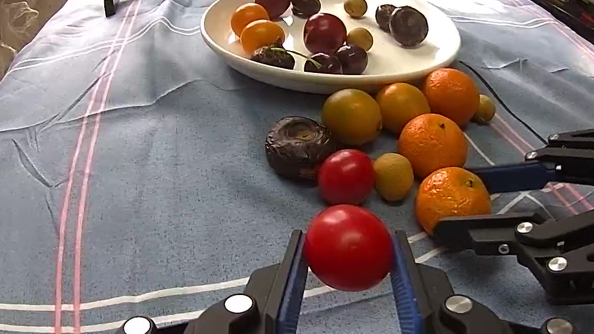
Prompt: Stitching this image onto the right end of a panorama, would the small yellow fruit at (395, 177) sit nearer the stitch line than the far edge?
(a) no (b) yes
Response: a

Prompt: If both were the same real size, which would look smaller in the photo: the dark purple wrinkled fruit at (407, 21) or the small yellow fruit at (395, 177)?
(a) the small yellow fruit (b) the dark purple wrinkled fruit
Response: b

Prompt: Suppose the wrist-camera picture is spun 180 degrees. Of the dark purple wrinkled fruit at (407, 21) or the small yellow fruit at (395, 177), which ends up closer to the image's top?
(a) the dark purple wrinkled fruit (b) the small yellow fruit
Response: b

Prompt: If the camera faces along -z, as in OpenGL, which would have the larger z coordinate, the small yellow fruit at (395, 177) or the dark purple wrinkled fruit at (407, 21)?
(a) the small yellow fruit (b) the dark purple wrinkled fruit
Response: a

